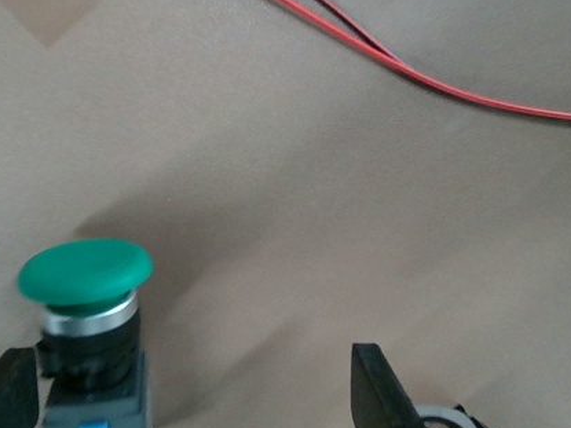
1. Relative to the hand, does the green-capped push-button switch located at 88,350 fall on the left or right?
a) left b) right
a)
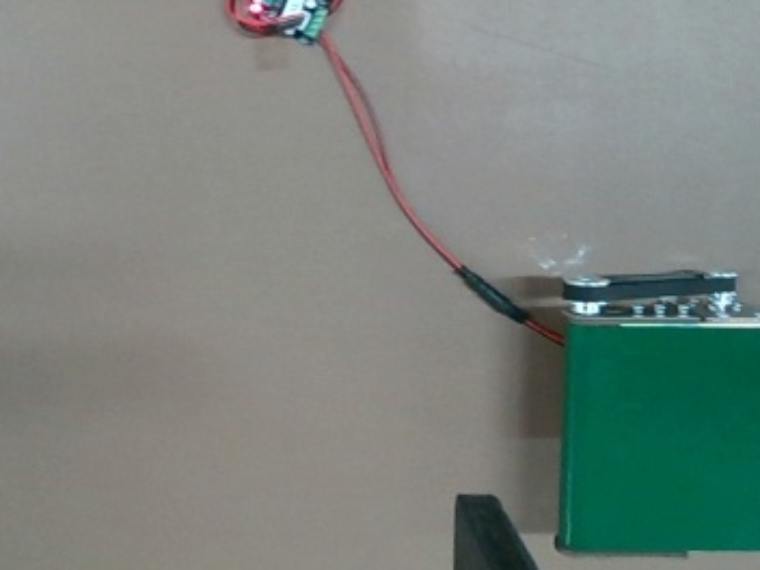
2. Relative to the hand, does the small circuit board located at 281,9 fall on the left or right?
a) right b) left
a)
